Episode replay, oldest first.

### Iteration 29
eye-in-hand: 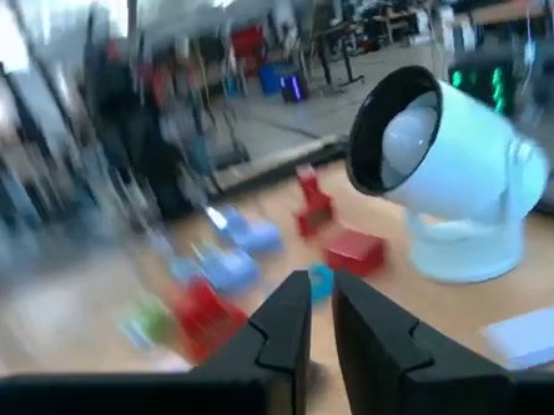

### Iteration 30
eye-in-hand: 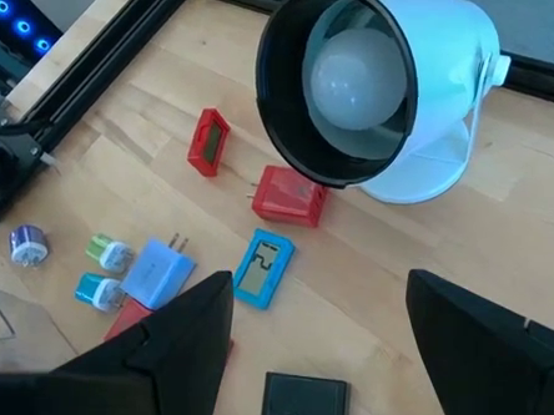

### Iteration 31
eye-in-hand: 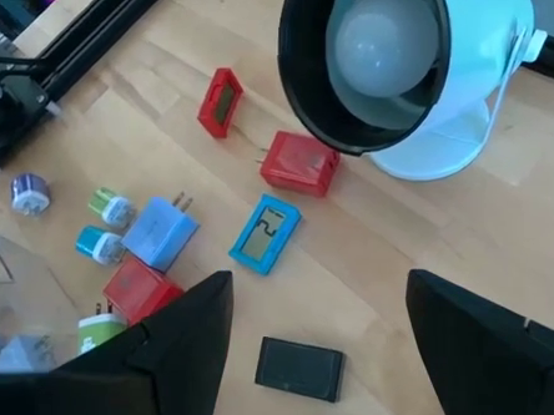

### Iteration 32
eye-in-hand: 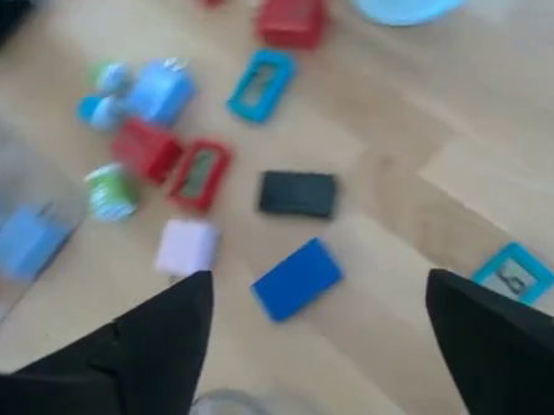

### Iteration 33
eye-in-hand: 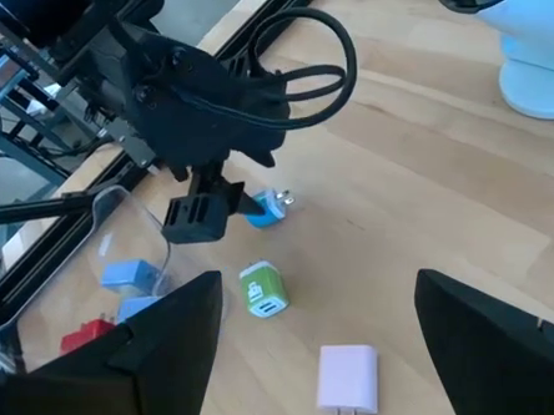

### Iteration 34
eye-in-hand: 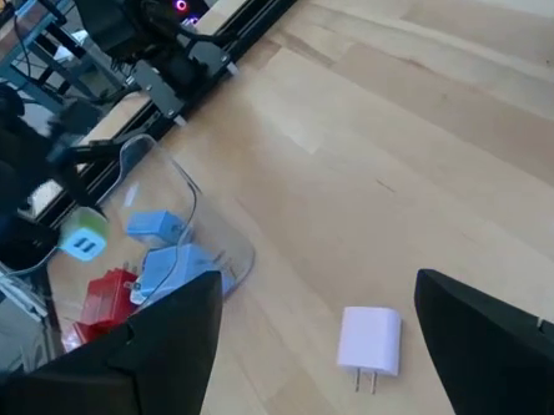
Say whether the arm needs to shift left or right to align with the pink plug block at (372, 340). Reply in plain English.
To bring the tool in line with the pink plug block at (372, 340), nudge it right.
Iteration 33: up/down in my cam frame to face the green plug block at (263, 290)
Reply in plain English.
For the fingers to point right at the green plug block at (263, 290), the wrist-cam view says move down.
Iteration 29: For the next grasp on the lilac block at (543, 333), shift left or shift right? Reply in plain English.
With respect to the fingers, the lilac block at (543, 333) is located on the right.
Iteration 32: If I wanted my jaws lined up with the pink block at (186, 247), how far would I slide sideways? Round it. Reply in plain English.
The side-to-side move that centers the gripper on the pink block at (186, 247) is 9 cm to the left.
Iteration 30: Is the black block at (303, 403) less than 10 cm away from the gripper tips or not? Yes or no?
no
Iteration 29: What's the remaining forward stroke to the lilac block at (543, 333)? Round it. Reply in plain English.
The forward distance from the fingertips along the gripper's axis to the lilac block at (543, 333) is 14 cm.
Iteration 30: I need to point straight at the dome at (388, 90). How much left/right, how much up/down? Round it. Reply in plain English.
For a straight-on approach to the dome at (388, 90), shift the end effector 5 cm to the right and 4 cm up.
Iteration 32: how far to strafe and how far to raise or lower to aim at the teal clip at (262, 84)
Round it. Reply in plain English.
The sideways and vertical offset from the gripper's axis to the teal clip at (262, 84) is 3 cm to the left and 4 cm up.
